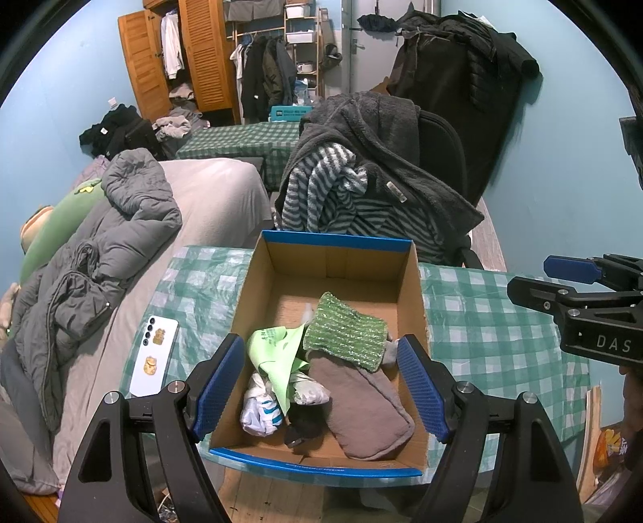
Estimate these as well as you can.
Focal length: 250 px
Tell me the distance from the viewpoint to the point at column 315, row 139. I'd estimate 48.1 centimetres.
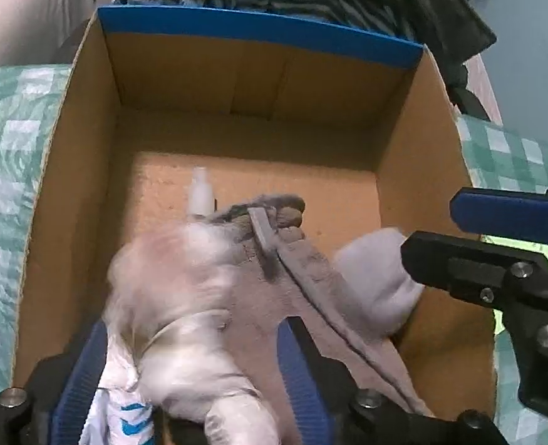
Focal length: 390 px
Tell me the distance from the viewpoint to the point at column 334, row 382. I'd estimate 8.9 centimetres.
